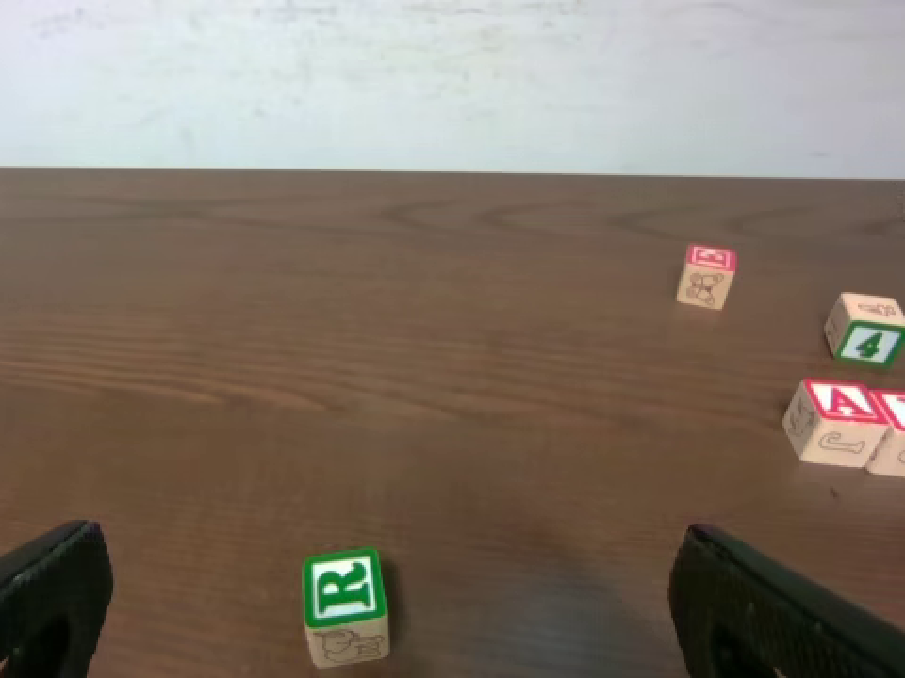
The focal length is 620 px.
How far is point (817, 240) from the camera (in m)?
0.479
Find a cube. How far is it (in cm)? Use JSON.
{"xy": [836, 424], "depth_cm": 28.9}
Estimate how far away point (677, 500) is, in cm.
29.0
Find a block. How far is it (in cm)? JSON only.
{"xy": [340, 577], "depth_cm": 23.2}
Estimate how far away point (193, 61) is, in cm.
62.6
